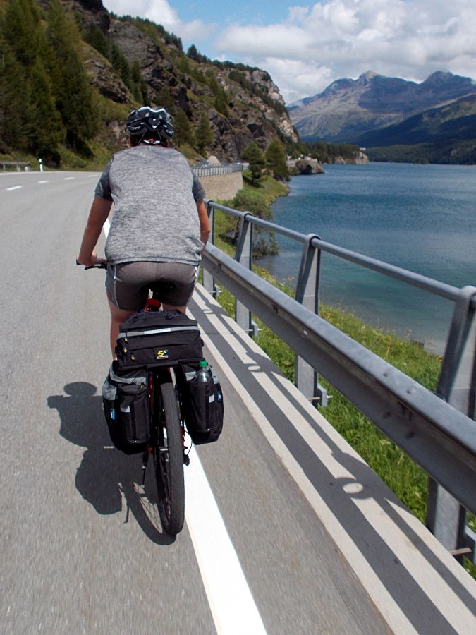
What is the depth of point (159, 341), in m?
2.936
